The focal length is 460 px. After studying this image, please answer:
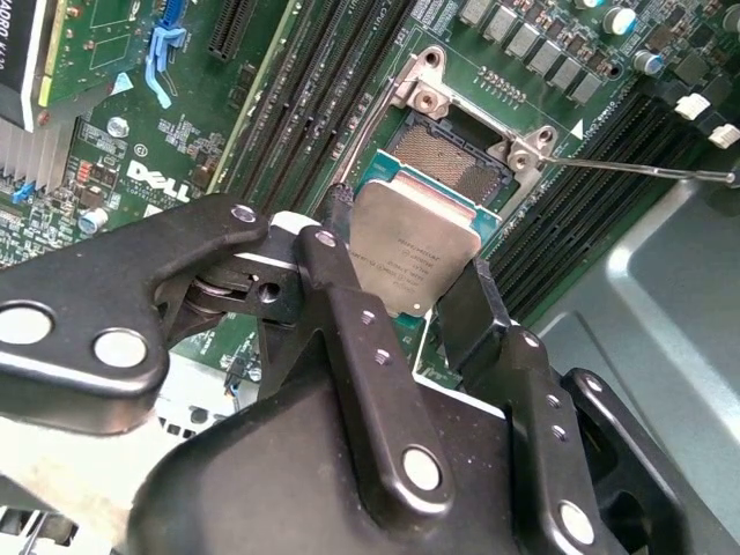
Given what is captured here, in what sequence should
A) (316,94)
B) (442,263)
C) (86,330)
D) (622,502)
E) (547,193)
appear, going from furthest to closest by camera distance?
(547,193) → (316,94) → (442,263) → (622,502) → (86,330)

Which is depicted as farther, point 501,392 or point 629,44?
point 629,44

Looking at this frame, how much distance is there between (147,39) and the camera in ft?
0.480

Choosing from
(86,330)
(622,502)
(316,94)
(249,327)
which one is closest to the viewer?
(86,330)

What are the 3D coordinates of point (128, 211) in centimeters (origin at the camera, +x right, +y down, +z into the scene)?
(-10.5, -2.7, 19.9)

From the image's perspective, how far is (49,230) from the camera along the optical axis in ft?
0.667

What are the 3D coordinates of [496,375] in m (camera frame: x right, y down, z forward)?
(0.031, 0.025, 0.112)

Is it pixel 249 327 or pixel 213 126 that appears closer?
pixel 213 126

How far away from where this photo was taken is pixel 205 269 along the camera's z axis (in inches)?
3.83

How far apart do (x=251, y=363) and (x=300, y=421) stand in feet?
0.643

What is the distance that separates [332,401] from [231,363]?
0.636ft

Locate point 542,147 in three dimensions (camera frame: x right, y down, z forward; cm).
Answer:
(7.1, -5.2, 18.7)

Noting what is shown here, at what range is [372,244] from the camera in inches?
5.77

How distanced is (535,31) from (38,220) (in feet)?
0.712

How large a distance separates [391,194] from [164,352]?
0.089m

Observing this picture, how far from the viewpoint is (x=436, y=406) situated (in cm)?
8.4

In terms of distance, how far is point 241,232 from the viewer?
0.318 ft

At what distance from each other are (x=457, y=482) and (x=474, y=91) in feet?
0.485

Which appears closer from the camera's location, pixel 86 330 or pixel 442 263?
pixel 86 330

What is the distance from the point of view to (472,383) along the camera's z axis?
12.4 centimetres

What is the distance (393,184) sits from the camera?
0.450ft

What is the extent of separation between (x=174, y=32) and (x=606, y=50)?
0.154m

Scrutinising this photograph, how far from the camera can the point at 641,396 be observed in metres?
0.173
